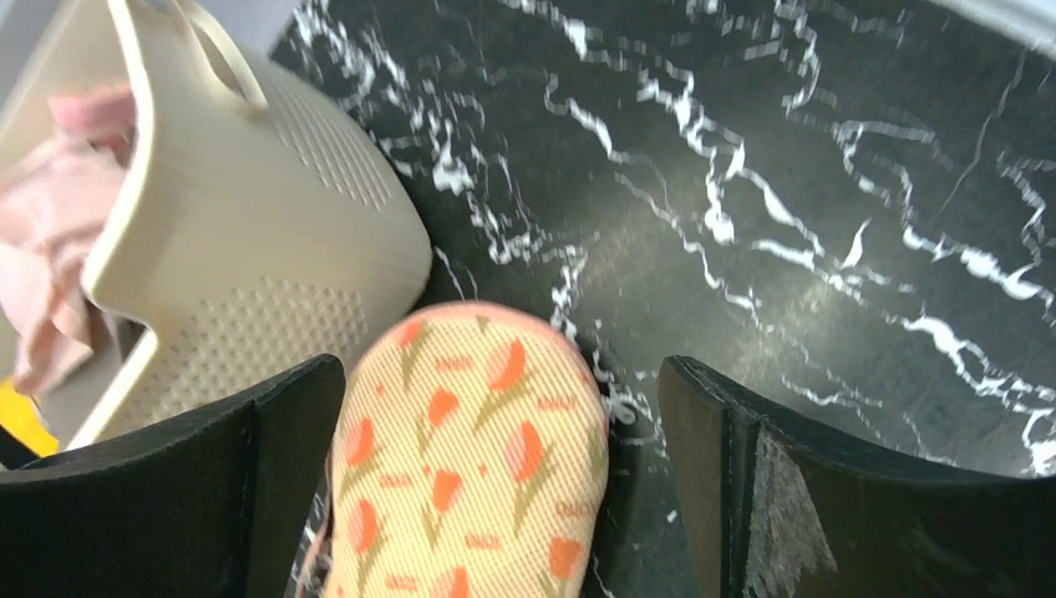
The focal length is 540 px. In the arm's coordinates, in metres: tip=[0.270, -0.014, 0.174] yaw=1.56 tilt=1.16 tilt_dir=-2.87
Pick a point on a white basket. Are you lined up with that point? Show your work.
White basket: at (262, 256)
Where the gripper would land if lowered straight down: (670, 389)
Error right in the image ≈ -0.157 m
Error up in the image ≈ 0.063 m
Image right, in the arm's axes = (cos(yaw), sin(yaw)) = (cos(1.56), sin(1.56)) = (0.011, 1.000)
Image up, in the arm's axes = (-sin(yaw), cos(yaw)) = (-1.000, 0.011)
Move = error right × image right + error up × image up = -0.157 × (0.011, 1.000) + 0.063 × (-1.000, 0.011) = (-0.065, -0.156) m
Goal = tip + move = (0.270, -0.014) + (-0.065, -0.156) = (0.205, -0.170) m
Length of the move = √((-0.065)² + (-0.156)²) = 0.169 m
Lined up (within 0.02 m)? 0.169 ≥ 0.02, so no
